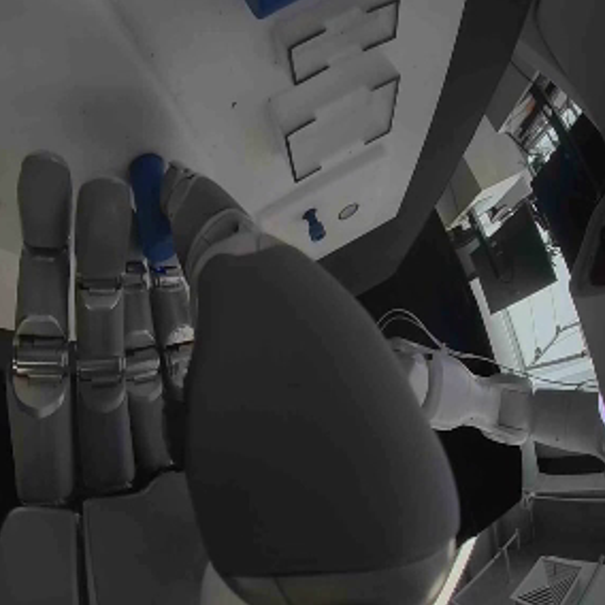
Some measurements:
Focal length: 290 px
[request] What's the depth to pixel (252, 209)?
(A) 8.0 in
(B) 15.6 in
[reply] (A) 8.0 in
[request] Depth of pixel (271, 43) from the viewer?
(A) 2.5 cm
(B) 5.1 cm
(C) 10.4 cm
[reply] (C) 10.4 cm
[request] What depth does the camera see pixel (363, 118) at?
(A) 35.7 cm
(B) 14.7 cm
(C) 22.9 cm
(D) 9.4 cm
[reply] (B) 14.7 cm
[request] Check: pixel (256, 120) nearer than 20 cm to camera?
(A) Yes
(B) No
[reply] (A) Yes
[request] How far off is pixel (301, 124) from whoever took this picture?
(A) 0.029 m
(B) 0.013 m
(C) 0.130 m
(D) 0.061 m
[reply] (C) 0.130 m
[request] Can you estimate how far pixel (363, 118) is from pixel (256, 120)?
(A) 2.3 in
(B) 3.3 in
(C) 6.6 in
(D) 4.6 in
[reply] (A) 2.3 in
